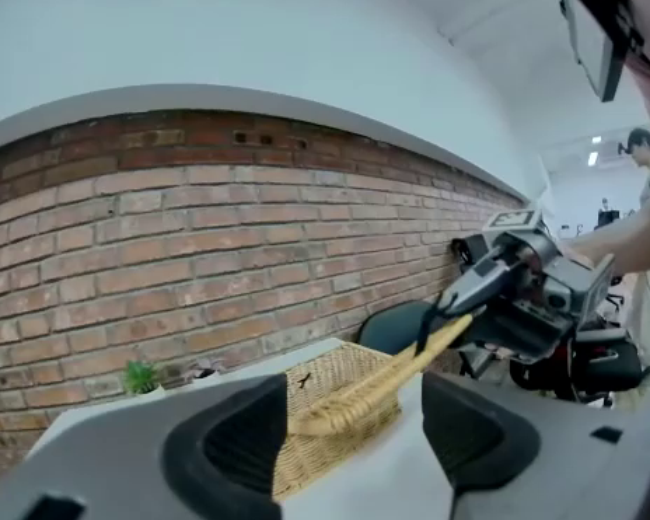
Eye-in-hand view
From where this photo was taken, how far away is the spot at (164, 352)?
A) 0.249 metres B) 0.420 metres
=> B
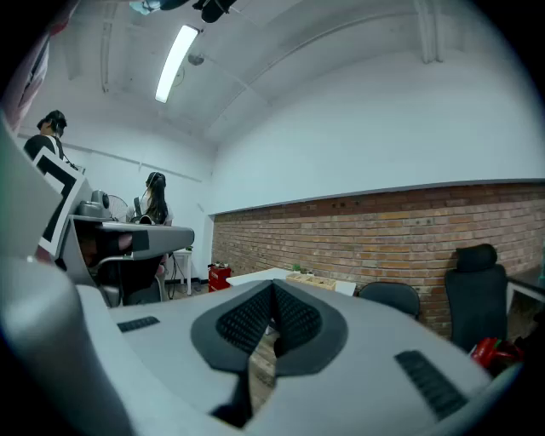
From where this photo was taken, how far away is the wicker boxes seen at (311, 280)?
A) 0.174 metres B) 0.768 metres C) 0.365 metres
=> B
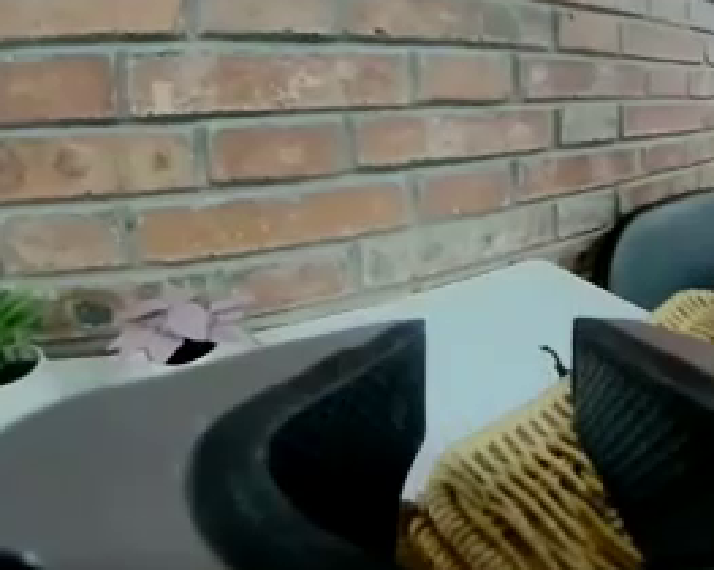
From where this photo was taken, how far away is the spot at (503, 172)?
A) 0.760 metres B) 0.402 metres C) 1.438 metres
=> B
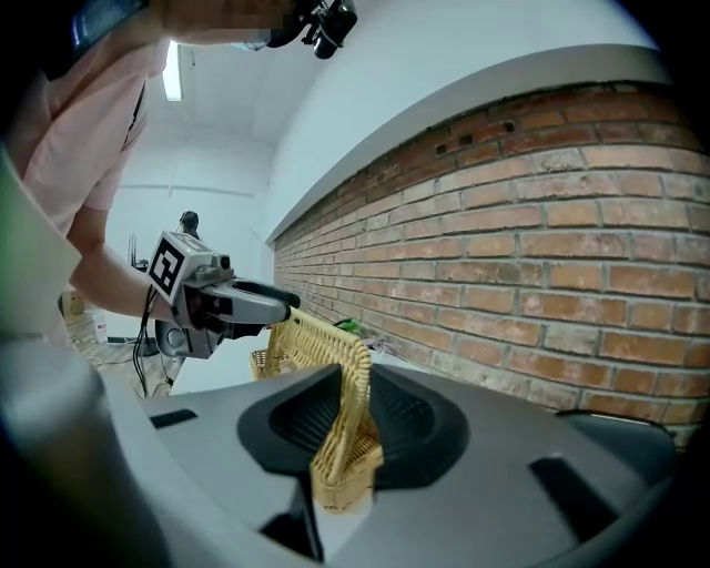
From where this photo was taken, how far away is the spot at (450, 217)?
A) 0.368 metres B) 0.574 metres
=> A
